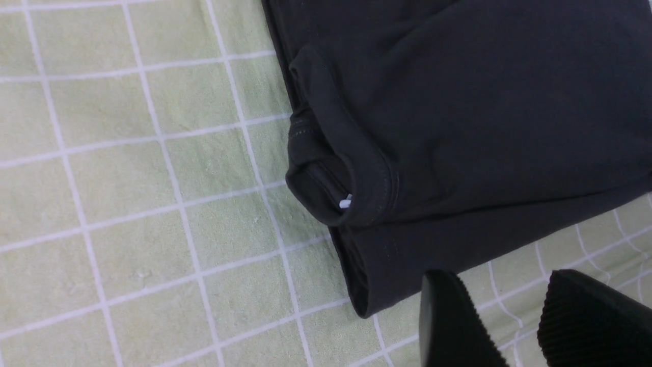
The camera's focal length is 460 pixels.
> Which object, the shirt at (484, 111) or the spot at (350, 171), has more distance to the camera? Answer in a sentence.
I'd go with the shirt at (484, 111).
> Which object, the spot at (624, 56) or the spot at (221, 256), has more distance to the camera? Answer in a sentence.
I'd go with the spot at (624, 56).
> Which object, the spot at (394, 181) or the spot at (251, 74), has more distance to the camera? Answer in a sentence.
I'd go with the spot at (251, 74).
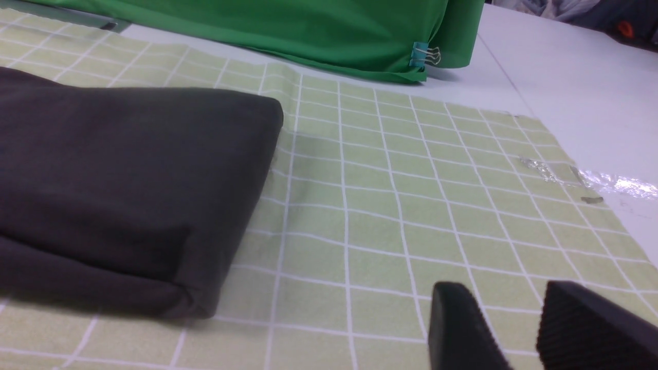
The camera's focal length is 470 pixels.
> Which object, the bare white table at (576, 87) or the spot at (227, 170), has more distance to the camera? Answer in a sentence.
I'd go with the bare white table at (576, 87).
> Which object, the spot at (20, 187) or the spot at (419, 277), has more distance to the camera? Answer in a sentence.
I'd go with the spot at (419, 277).
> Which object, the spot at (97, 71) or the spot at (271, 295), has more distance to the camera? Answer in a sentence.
I'd go with the spot at (97, 71).
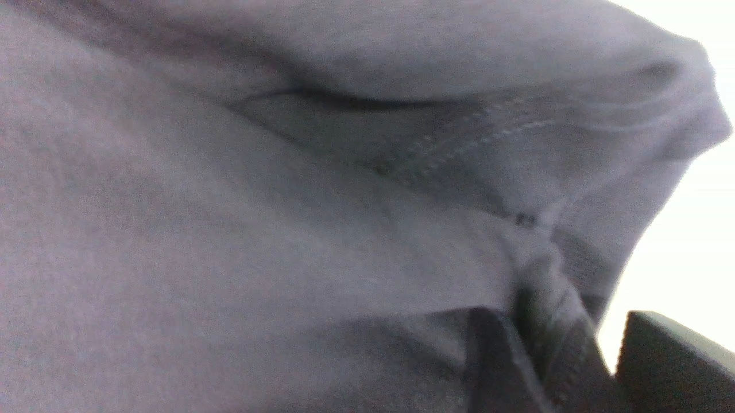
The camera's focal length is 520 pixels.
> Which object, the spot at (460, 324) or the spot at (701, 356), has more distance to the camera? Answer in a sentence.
I'd go with the spot at (460, 324).
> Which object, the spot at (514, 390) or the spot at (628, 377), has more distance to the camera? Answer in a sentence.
I'd go with the spot at (628, 377).
